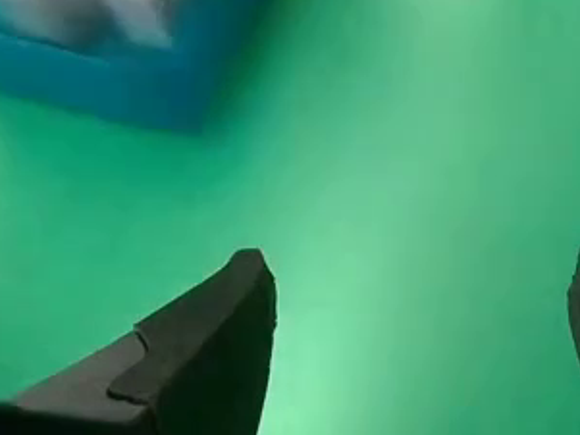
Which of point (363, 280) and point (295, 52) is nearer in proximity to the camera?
point (363, 280)

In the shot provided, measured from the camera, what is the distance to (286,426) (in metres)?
0.266

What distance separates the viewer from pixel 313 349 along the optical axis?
0.278 m

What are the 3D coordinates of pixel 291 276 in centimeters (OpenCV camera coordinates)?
(0.2, 2.7, 29.5)

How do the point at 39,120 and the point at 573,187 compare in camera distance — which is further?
the point at 39,120

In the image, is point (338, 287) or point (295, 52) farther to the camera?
point (295, 52)

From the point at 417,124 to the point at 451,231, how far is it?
0.064 metres

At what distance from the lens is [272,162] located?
32.5cm

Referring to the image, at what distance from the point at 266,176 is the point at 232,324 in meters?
0.243

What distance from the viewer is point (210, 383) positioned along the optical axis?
0.248 ft

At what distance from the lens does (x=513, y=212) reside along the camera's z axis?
290 mm

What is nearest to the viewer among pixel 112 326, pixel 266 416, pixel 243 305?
pixel 243 305

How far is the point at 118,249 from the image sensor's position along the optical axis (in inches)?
12.48

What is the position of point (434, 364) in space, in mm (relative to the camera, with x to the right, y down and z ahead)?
(62, 63, 266)

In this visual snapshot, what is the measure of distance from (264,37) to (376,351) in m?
0.195

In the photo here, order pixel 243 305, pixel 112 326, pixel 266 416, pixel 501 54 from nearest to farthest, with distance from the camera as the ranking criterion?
pixel 243 305 < pixel 266 416 < pixel 112 326 < pixel 501 54

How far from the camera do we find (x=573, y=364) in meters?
0.255

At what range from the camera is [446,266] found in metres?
0.284

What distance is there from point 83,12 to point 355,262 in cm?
21.9

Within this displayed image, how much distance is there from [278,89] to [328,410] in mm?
173

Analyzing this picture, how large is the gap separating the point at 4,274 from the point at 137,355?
0.912 feet

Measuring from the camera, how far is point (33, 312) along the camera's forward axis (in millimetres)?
309

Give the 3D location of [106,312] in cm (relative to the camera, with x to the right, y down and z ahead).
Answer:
(-8.3, 4.3, 30.3)
